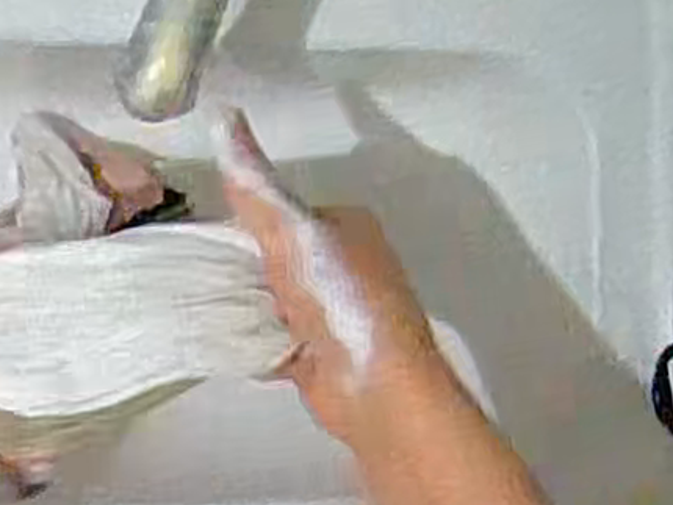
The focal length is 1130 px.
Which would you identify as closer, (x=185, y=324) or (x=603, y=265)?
(x=185, y=324)

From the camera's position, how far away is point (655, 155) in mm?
569

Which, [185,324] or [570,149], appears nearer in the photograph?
[185,324]

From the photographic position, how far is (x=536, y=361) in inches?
24.03

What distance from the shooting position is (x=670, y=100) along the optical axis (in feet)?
1.834

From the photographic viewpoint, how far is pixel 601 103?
565mm

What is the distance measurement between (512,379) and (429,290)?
2.55 inches

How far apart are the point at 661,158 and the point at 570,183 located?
0.043 metres

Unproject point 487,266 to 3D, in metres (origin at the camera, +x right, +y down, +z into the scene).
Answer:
(0.079, 0.008, 0.616)

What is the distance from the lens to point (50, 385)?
0.381 metres

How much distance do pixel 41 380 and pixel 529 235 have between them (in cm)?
30.1

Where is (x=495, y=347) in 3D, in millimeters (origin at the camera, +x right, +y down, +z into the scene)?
(84, 51, 620)

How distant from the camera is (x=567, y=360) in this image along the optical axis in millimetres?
599

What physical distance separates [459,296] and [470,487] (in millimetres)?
257

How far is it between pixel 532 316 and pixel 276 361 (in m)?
0.240

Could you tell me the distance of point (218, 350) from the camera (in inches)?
15.72

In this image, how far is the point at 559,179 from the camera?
58.4 centimetres

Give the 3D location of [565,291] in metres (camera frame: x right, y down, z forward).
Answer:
(0.115, 0.020, 0.594)

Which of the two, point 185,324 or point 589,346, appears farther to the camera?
point 589,346

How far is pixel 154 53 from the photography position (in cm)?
40.3

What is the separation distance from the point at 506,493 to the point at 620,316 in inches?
8.89
